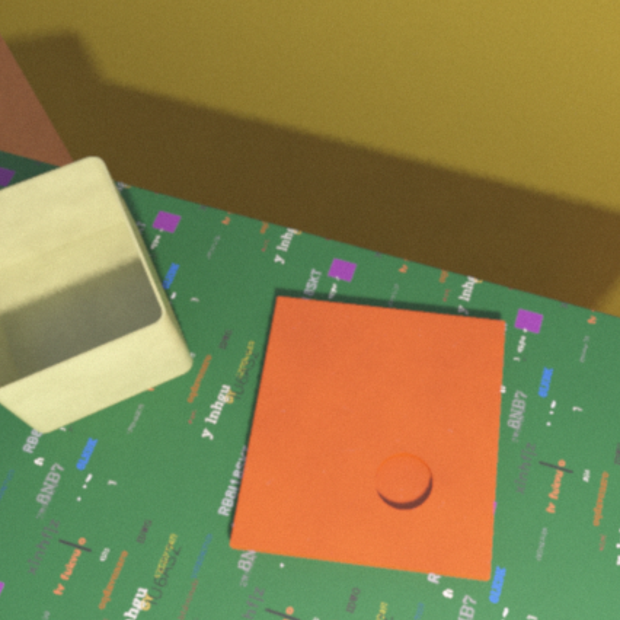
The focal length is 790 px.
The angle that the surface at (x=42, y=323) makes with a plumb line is 90 deg.
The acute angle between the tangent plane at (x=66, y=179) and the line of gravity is 0 deg.
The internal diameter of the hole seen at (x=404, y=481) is 4.6 centimetres.
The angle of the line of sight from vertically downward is 26 deg.
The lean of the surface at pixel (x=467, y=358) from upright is 90 deg.
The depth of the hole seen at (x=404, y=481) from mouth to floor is 1.0 centimetres.
